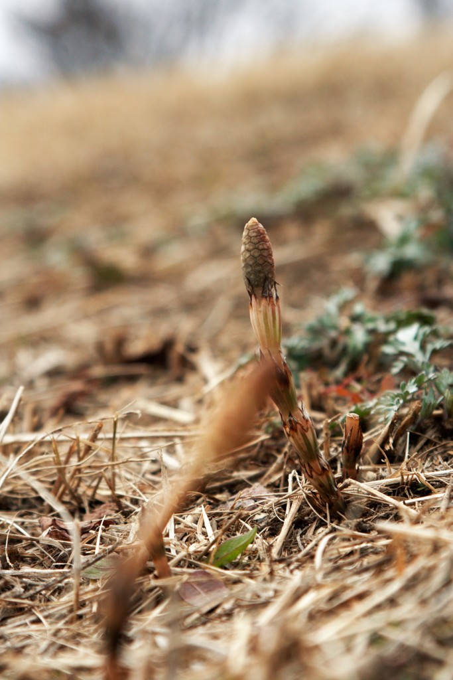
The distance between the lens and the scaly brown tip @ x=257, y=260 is 22 cm.
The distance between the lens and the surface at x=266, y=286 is 22 cm.
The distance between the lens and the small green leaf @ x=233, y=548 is 23 cm.
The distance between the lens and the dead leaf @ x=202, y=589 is 22 cm.
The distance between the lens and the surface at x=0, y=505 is 29 cm.
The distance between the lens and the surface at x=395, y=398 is 26 cm.
